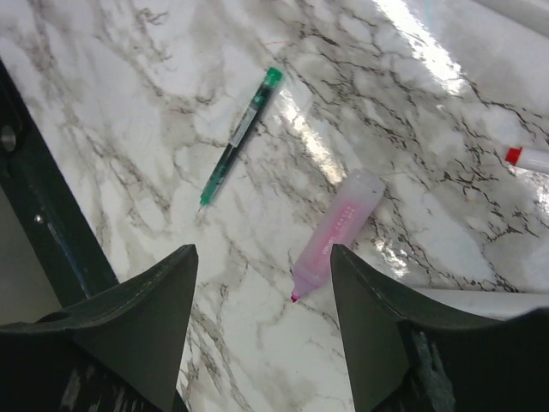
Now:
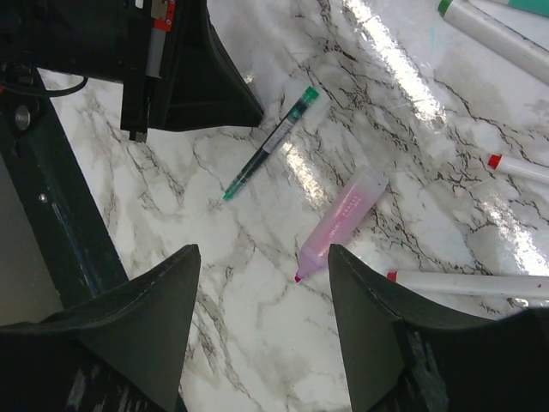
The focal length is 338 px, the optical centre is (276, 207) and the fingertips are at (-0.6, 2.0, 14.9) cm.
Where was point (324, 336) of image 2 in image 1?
[329, 358]
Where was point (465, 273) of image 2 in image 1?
[484, 290]
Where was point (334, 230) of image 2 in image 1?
[328, 246]
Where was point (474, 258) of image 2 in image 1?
[495, 272]
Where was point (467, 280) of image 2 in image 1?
[488, 297]
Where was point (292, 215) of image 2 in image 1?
[283, 227]
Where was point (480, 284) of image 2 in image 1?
[503, 303]
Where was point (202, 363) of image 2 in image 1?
[208, 384]
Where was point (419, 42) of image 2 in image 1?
[412, 15]
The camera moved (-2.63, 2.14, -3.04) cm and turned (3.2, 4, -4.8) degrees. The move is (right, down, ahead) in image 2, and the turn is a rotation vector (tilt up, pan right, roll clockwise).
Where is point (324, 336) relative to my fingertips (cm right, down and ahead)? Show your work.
In image 1: (329, 358)
Lens distortion: small
With the camera's turn undone = (329, 358) rotated by (-3.2, -4, 4.8) degrees = (292, 383)
Parallax in y = 383 - 336 = 47 px
Pixels from centre = 383 - 207 = 176 px
Depth = (focal length * move down - pixels from centre * move ahead) / parallax = (338 * 2.14 - 176 * (-3.04)) / 47 = (723.32 - (-535.04)) / 47 = 1258.36 / 47 = 26.8 cm
Right of the camera = (x - centre x) * depth / focal length = (324 - 276) * 26.8 / 338 = 3.8 cm
Down from the camera = (y - centre y) * depth / focal length = (336 - 207) * 26.8 / 338 = 10.2 cm
Offset = (right, down, depth) - fingertips = (3.8, 10.2, 26.8) - (-0.6, 2.0, 14.9) = (4.4, 8.2, 11.9) cm
Is that point where the fingertips would close? no
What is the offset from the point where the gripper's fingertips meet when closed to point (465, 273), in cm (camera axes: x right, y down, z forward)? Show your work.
In image 1: (484, 290)
Lens distortion: small
With the camera's turn undone = (484, 290) rotated by (-3.2, -4, 4.8) degrees = (448, 323)
Parallax in y = 323 - 273 = 50 px
Pixels from centre = 323 - 207 = 116 px
Depth = (focal length * move down - pixels from centre * move ahead) / parallax = (338 * 2.14 - 116 * (-3.04)) / 50 = (723.32 - (-352.64)) / 50 = 1075.96 / 50 = 21.5 cm
Right of the camera = (x - centre x) * depth / focal length = (465 - 276) * 21.5 / 338 = 12.0 cm
Down from the camera = (y - centre y) * depth / focal length = (273 - 207) * 21.5 / 338 = 4.2 cm
Offset = (right, down, depth) - fingertips = (12.0, 4.2, 21.5) - (-0.6, 2.0, 14.9) = (12.6, 2.2, 6.6) cm
Is that point where the fingertips would close? no
